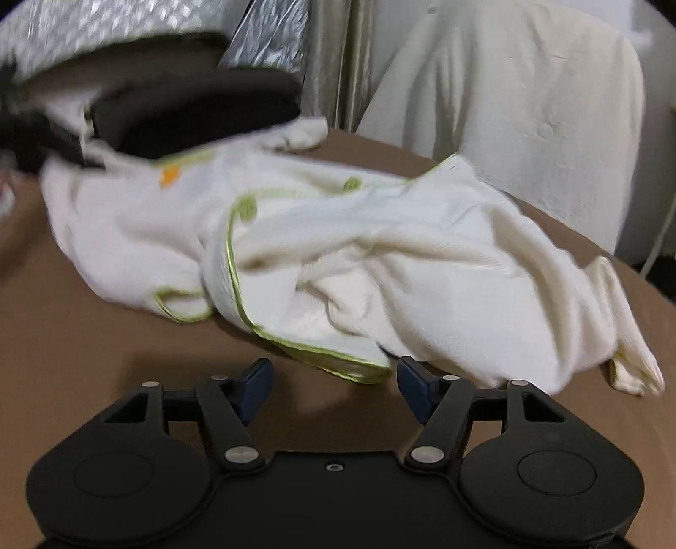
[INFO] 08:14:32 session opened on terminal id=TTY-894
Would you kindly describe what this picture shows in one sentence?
A crumpled white garment with green trim lies on a brown surface in front of a black gripper, with a white-covered object and shiny silvery material in the background.
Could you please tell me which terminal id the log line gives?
The terminal id is TTY-894.
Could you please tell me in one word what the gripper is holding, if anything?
Nothing
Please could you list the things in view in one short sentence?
There is a white garment with green trim, a brown surface, a black gripper, a dark object, silvery material and a white-covered object.
In terms of depth, which comes first from the camera: pixel (285, 484) or the crumpled white garment at (380, 253)?
Looks like pixel (285, 484).
